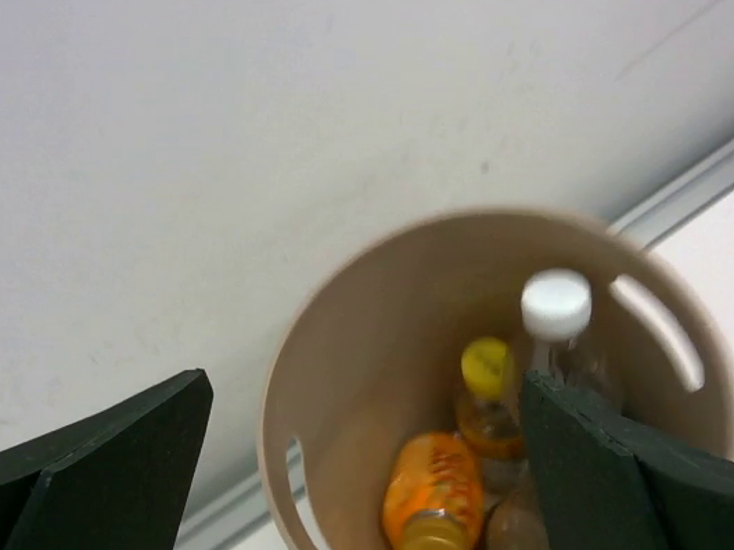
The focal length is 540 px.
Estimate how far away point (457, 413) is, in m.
0.358
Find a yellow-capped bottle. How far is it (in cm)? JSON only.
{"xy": [489, 395], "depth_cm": 32.7}
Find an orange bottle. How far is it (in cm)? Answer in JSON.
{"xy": [436, 514], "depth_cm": 30.1}
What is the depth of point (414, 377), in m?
0.350
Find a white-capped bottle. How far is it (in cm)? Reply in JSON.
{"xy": [557, 308], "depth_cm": 24.3}
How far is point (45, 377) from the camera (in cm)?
34.9
